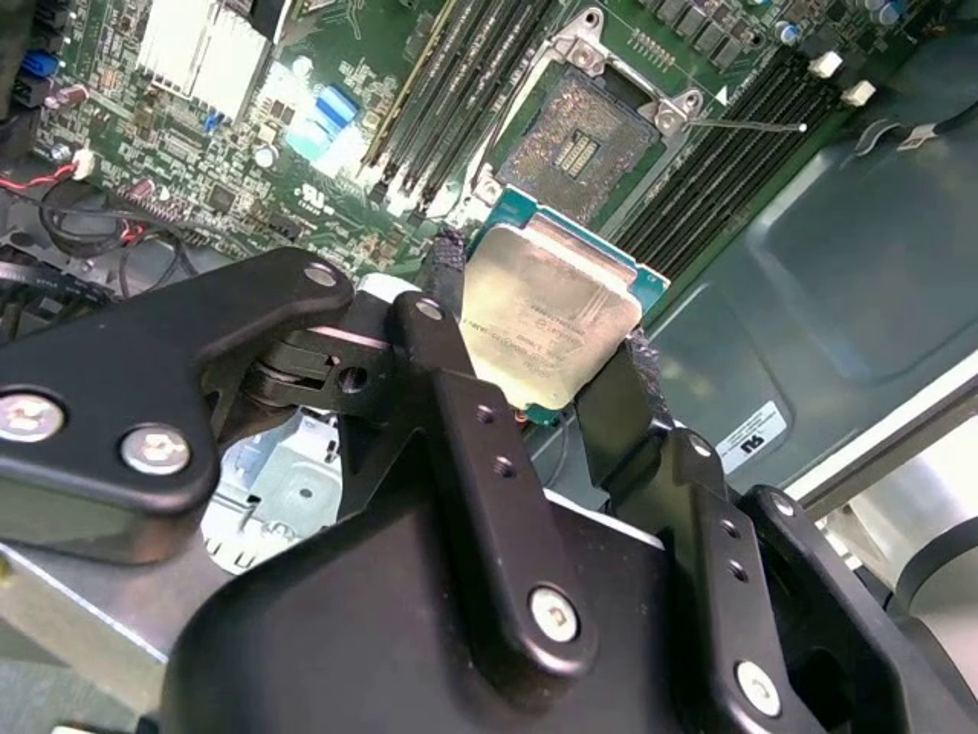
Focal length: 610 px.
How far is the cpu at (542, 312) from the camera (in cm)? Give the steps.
Real span ≈ 4.2 cm
Edge pixels: (465, 263), (611, 356)
Span in pixels = √((611 - 465)² + (356 - 263)²) = 173 px
Distance from the camera = focal length · real span / span in pixels = 610 · 4.2 / 173 = 14.8 cm
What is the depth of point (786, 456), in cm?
20.8
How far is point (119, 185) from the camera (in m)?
0.294
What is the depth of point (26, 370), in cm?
6.1
